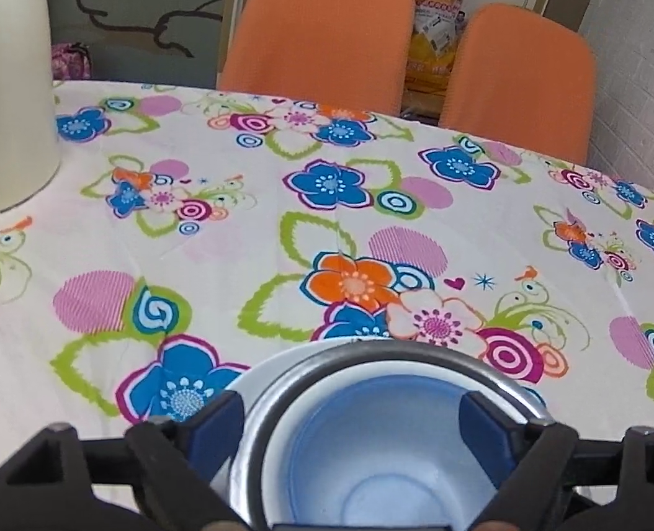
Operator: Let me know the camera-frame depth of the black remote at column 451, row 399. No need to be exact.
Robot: no black remote visible
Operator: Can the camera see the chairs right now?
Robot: yes
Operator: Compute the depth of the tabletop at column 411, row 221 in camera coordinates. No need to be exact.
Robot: 0.38 meters
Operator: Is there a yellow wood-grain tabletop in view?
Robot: no
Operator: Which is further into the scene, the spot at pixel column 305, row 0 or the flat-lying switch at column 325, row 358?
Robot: not in this picture
